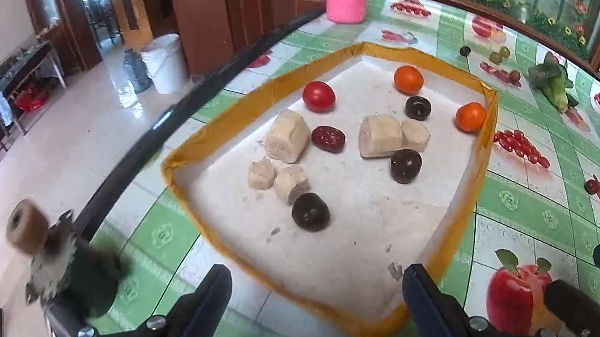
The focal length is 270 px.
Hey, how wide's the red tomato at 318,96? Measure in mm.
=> 31mm
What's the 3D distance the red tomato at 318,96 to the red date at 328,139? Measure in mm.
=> 54mm
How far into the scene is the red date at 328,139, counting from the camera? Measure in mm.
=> 220mm
